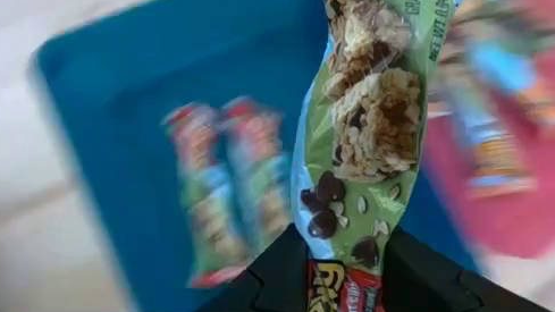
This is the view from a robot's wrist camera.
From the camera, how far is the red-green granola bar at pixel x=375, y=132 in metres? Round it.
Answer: 0.08 m
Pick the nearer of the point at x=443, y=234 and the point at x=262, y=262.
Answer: the point at x=262, y=262
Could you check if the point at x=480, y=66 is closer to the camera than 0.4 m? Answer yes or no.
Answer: yes
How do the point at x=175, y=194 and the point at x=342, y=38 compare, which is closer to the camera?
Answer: the point at x=342, y=38
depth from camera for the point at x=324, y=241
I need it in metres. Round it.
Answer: 0.09 m
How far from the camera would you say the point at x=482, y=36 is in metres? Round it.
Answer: 0.28 m
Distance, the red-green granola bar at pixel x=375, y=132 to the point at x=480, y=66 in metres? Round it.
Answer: 0.24 m
